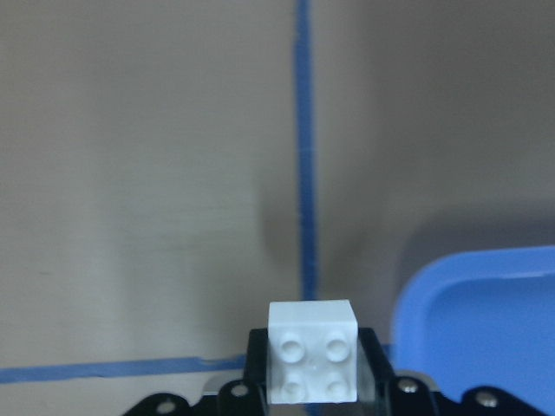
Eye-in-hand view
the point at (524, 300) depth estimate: 9.2 inches
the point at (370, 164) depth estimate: 8.7 inches
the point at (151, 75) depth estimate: 8.5 inches
